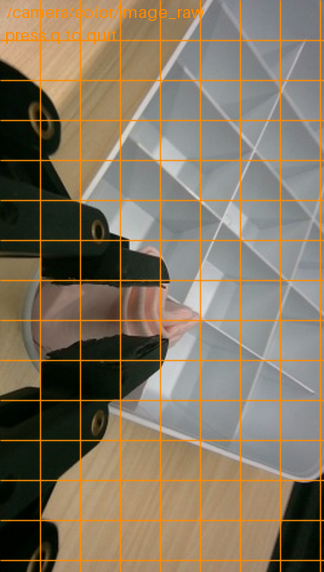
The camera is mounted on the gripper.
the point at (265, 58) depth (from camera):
0.26 m.
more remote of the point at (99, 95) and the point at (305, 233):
The point at (305, 233).
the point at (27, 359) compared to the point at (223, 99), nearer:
The point at (27, 359).
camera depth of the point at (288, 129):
0.25 m.
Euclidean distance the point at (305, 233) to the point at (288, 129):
0.09 m.
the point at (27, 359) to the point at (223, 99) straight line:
0.25 m.
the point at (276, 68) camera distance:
0.24 m.
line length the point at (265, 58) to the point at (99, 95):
0.16 m.
